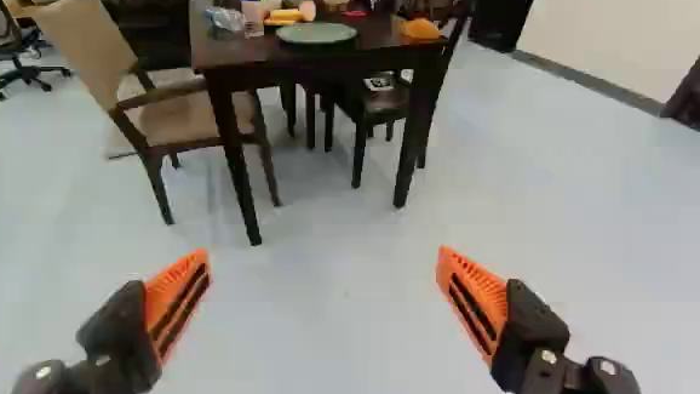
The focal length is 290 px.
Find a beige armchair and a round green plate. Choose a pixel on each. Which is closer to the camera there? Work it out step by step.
Beige armchair: pixel (176, 121), depth ≈ 109.7 cm
Round green plate: pixel (300, 36), depth ≈ 85.7 cm
Comparison: 85.7 < 109.7
Answer: round green plate
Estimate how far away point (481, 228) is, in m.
1.243
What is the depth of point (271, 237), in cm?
119.0
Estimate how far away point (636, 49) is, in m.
2.205
